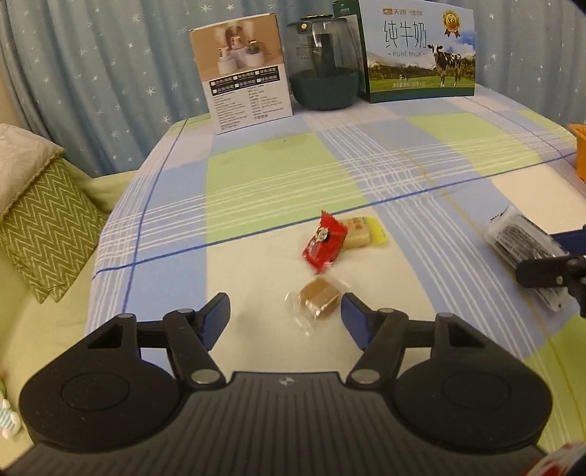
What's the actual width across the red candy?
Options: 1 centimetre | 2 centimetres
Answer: 2 centimetres
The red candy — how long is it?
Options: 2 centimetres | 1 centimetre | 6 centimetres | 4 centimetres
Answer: 4 centimetres
